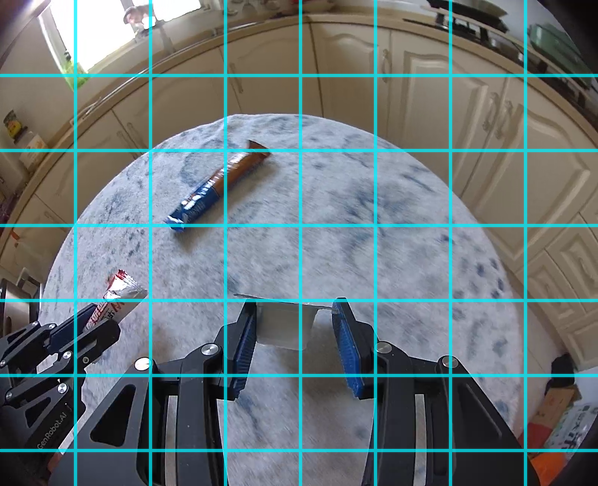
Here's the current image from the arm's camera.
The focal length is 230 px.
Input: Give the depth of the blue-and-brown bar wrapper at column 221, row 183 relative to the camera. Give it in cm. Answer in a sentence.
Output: In this image, the depth of the blue-and-brown bar wrapper at column 221, row 183 is roughly 18.4 cm.
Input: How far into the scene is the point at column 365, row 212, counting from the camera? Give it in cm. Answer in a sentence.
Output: Measured from the camera, the point at column 365, row 212 is 15.7 cm away.
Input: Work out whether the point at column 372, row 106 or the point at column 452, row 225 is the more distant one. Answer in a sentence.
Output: When the point at column 372, row 106 and the point at column 452, row 225 are compared by camera distance, the farther is the point at column 372, row 106.
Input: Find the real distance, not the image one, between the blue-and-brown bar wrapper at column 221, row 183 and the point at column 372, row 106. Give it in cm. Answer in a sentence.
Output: The estimated distance from the point at column 372, row 106 to the blue-and-brown bar wrapper at column 221, row 183 is 88.5 cm.
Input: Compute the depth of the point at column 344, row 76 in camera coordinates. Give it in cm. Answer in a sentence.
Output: The distance between the lens and the point at column 344, row 76 is 76.8 cm.
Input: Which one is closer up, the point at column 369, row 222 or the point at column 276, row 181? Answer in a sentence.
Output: In this photo, of the point at column 369, row 222 and the point at column 276, row 181, the one closer to the camera is the point at column 369, row 222.
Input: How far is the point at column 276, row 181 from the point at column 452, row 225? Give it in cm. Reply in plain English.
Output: Straight-line distance, the point at column 276, row 181 to the point at column 452, row 225: 14.5 cm.
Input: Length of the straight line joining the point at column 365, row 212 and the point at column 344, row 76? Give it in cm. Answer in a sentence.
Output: Between the point at column 365, row 212 and the point at column 344, row 76, the distance is 94.1 cm.
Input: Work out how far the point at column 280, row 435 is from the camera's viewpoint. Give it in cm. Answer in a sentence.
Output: The point at column 280, row 435 sits 9.5 cm from the camera.
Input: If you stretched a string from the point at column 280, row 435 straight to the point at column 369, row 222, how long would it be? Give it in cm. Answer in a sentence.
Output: The distance separating the point at column 280, row 435 and the point at column 369, row 222 is roughly 14.7 cm.
